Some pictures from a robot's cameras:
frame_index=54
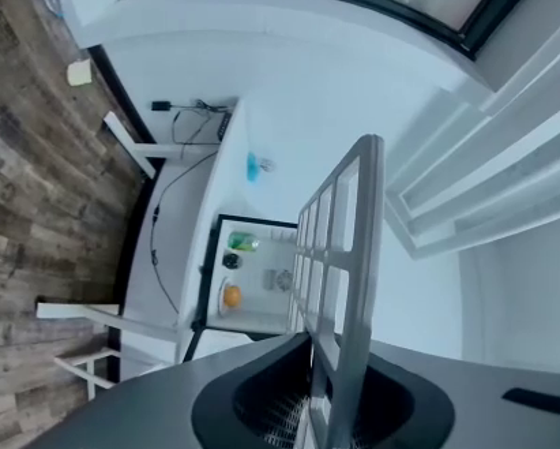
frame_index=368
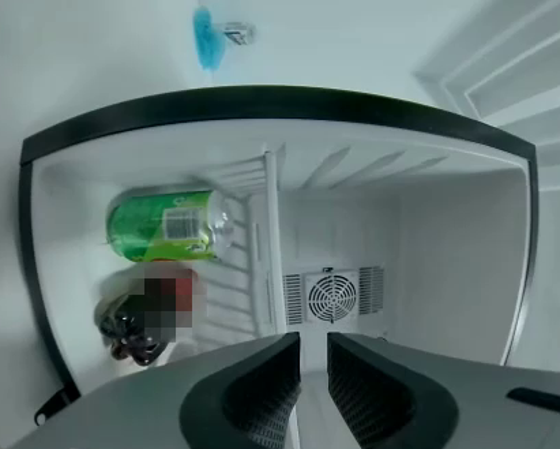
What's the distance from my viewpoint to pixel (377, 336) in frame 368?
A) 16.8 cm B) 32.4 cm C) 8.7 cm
B

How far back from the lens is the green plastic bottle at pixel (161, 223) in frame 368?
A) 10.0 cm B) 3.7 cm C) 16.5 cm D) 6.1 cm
C

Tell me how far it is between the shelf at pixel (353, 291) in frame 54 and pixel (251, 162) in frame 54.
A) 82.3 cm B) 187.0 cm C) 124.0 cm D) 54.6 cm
C

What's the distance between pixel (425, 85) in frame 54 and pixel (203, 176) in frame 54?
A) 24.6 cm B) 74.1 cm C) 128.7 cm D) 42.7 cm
C

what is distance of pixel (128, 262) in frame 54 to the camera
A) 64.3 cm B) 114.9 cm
B

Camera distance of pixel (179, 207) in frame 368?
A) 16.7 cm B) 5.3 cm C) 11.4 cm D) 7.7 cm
A

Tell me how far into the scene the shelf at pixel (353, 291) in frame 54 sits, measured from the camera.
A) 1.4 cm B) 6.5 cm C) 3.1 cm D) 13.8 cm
B

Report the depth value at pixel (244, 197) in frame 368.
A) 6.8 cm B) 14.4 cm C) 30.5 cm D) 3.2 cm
C

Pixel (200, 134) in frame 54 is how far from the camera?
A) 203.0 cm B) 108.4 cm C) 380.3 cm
B

